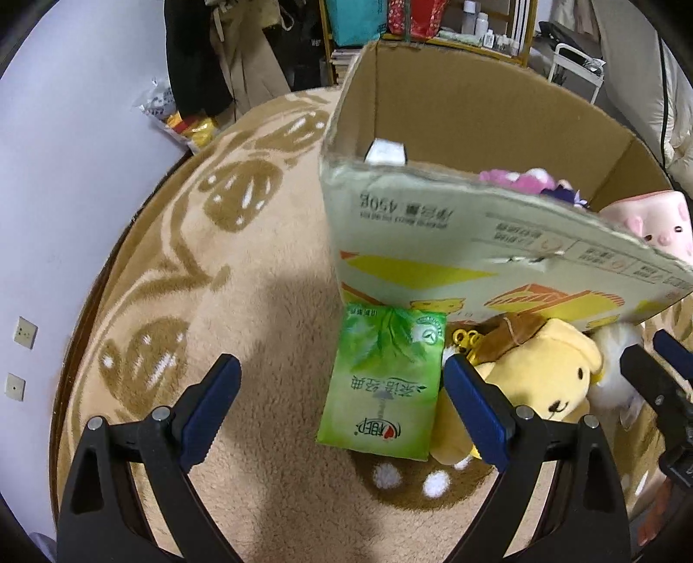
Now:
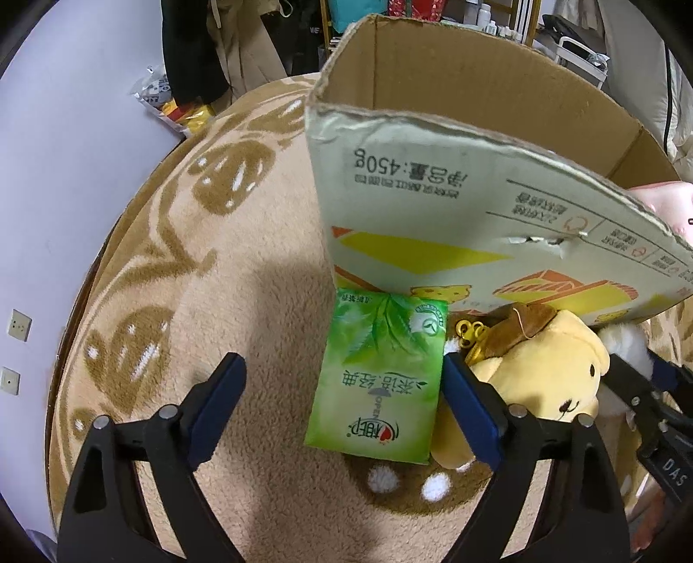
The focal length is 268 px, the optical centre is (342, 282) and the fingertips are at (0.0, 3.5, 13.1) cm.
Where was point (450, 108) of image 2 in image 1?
[447, 129]
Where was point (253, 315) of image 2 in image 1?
[266, 327]
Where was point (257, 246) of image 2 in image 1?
[269, 262]
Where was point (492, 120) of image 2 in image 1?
[486, 138]
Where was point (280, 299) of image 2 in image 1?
[291, 312]
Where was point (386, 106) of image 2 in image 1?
[386, 137]
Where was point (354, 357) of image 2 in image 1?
[361, 365]
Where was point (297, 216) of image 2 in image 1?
[305, 234]
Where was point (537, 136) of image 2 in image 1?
[530, 152]
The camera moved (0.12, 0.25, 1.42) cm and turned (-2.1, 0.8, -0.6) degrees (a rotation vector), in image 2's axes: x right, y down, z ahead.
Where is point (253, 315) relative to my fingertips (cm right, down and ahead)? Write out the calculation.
Same point in image 1: (266, 327)
Lens distortion: small
With the camera's turn undone = (266, 327) rotated by (2.1, -0.8, 0.6) degrees = (262, 316)
Disparity in x = 262 - 253 = 9 px, too small to triangulate
Depth by eye ≈ 15.0 cm
Right of the camera ≈ -5.2 cm
Down from the camera ≈ 1.9 cm
From the fingertips = (right, down, depth) - fingertips = (-5.2, 1.9, 15.0) - (0.0, 3.5, 13.1) = (-5.2, -1.6, 1.9) cm
Is that point where the fingertips would close? no
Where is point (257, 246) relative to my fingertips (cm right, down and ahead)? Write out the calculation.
Same point in image 1: (269, 262)
Lens distortion: small
With the camera's turn undone = (269, 262) rotated by (2.1, -0.8, 0.6) degrees = (265, 251)
Disparity in x = 265 - 257 = 8 px, too small to triangulate
Depth by eye ≈ 17.0 cm
Right of the camera ≈ -5.6 cm
Down from the camera ≈ -2.4 cm
From the fingertips = (right, down, depth) - fingertips = (-5.6, -2.4, 17.0) - (0.0, 3.5, 13.1) = (-5.6, -5.9, 3.9) cm
Is that point where the fingertips would close? no
